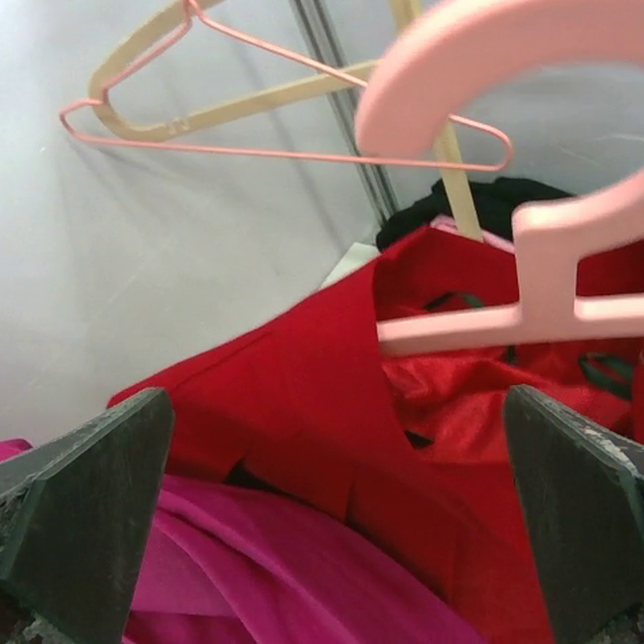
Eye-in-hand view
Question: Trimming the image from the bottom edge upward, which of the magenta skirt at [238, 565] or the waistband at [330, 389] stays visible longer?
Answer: the waistband

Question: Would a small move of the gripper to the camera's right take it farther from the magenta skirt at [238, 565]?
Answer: yes

